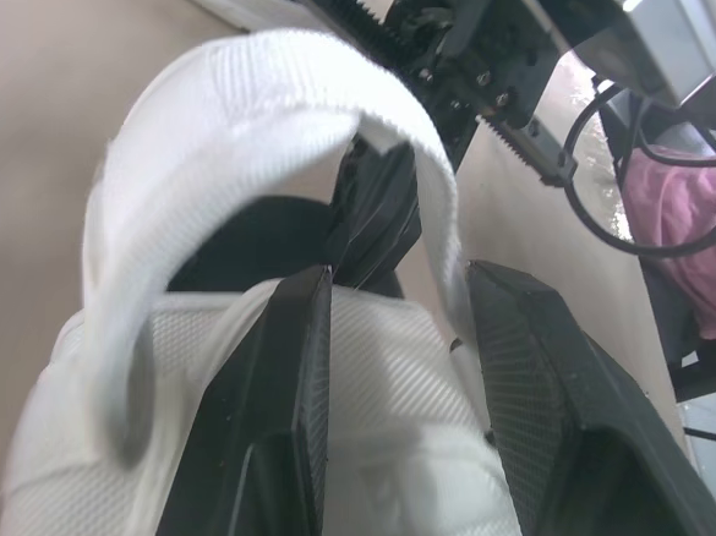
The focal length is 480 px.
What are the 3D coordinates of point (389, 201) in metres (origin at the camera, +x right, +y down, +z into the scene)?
(0.009, -0.018, 0.129)

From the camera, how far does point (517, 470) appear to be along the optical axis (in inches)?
2.90

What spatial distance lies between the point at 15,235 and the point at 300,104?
116mm

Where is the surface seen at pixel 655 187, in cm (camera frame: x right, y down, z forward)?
(49.7, -13.4, 79.4)

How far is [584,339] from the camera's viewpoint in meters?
0.067

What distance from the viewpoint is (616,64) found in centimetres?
11.2

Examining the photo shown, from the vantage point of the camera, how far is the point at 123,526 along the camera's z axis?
0.254ft

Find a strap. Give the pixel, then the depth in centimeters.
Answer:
[250,91], 6.3 centimeters

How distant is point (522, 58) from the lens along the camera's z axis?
0.133 meters

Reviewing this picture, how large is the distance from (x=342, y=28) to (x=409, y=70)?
1.08 inches

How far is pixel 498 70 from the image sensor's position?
0.435 feet

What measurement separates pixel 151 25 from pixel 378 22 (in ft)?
0.365

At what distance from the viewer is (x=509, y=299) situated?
0.076 m

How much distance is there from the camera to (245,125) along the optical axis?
0.206 ft

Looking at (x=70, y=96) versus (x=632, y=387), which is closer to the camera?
(x=632, y=387)

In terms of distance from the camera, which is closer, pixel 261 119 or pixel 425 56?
pixel 261 119

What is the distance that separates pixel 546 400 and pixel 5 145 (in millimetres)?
169

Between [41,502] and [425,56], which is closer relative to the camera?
[41,502]
